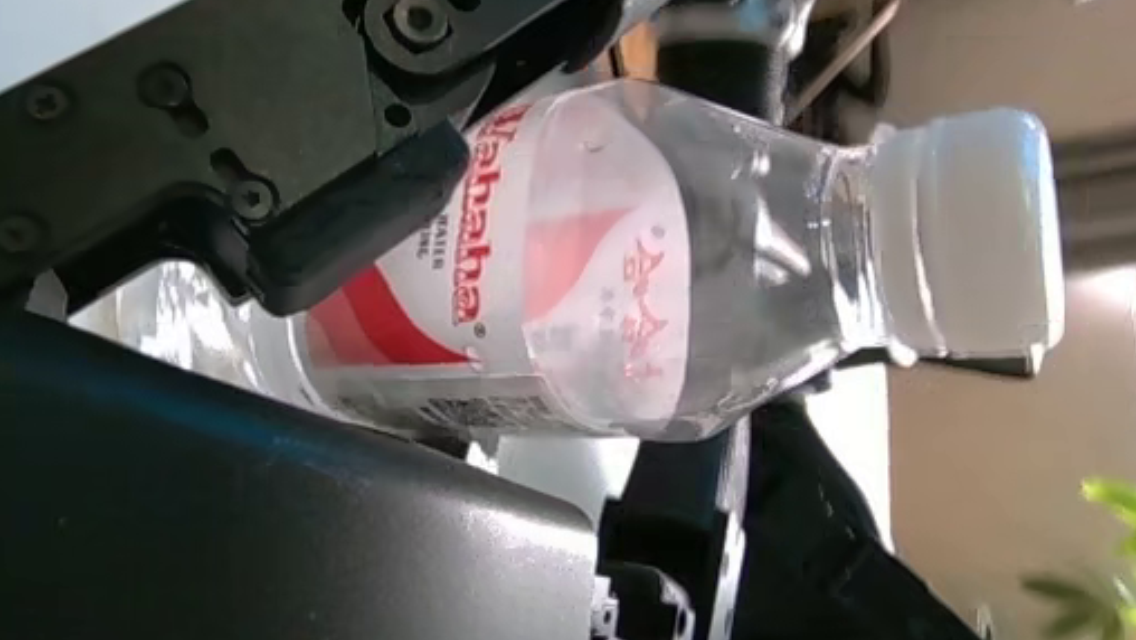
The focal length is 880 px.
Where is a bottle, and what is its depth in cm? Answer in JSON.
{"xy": [647, 258], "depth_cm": 12.0}
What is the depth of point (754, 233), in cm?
11.7
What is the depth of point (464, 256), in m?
0.131
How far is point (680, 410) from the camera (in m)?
0.128
